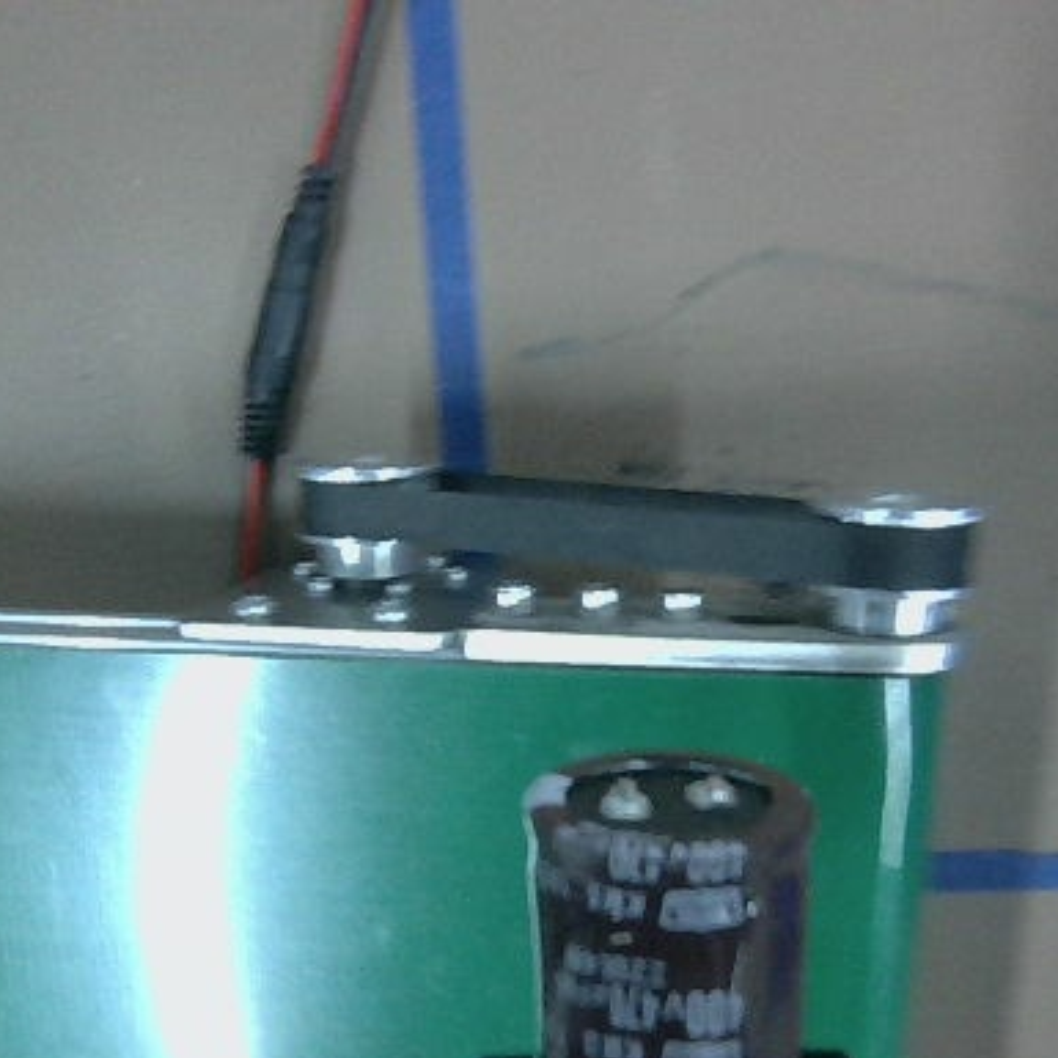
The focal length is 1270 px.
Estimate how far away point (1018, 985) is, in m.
0.283
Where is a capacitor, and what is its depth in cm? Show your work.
Pixel: (671, 853)
Opposite edges: (542, 1023), (801, 1023)
Size in pixels = 801 - 542 = 259 px
Real size ≈ 2.7 cm
Depth = focal length × real size / size in pixels = 1270 × 2.7 / 259 = 13.2 cm
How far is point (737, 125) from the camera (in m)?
0.246
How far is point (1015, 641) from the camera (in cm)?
26.4
